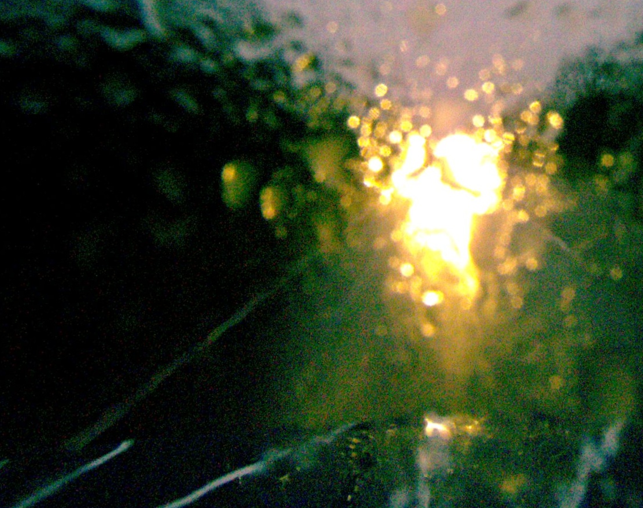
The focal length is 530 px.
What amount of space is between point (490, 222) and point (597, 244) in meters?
3.22

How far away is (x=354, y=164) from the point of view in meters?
41.0

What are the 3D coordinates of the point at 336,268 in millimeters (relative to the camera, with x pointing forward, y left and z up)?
(8104, -230, -210)

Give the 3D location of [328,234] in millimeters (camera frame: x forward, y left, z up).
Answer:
(11547, -164, 409)

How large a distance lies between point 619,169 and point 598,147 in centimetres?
665

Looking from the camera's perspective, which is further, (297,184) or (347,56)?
(347,56)

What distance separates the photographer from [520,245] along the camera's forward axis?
8.56m

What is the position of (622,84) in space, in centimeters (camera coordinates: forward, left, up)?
(2822, -1816, 1002)

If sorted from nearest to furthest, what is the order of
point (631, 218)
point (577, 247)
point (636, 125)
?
1. point (577, 247)
2. point (631, 218)
3. point (636, 125)

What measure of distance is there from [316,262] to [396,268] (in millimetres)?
1502

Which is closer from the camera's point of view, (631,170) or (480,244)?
(480,244)

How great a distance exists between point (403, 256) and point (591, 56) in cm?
4174

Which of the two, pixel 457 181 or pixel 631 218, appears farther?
pixel 457 181

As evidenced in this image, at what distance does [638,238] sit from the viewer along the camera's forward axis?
8.36 m

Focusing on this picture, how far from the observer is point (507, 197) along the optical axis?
17.0 metres

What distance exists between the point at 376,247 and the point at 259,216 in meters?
6.47

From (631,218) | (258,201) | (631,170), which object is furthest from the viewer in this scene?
(631,170)

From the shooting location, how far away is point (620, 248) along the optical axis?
7.73 m

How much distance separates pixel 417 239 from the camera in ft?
32.4

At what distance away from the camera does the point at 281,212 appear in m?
16.6

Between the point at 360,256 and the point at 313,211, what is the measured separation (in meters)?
8.37

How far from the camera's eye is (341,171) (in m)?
35.3

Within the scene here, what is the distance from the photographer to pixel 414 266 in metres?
7.72
